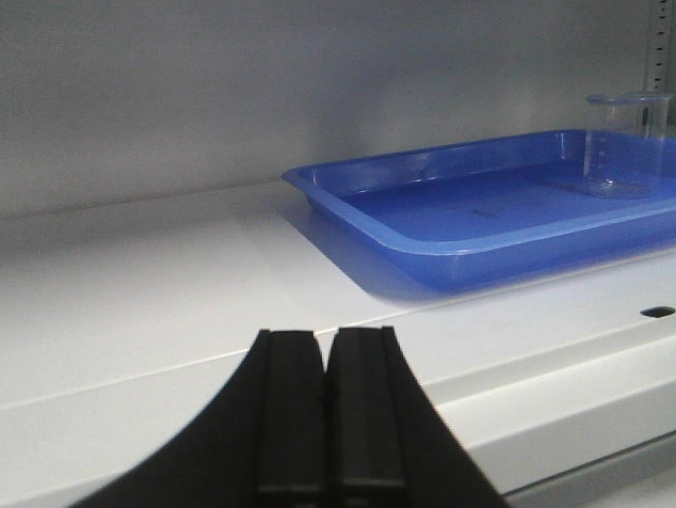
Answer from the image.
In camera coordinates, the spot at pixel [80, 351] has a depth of 25.4 cm.
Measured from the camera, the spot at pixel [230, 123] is 55.3 cm away.
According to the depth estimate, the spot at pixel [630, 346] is 23.0 cm from the camera.
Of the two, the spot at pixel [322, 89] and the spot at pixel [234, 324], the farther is the spot at pixel [322, 89].
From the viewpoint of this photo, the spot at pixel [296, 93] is 56.7 cm away.
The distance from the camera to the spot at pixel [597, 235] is 28.0 cm.
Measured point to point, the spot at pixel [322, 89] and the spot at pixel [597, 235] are 37.4 cm apart.
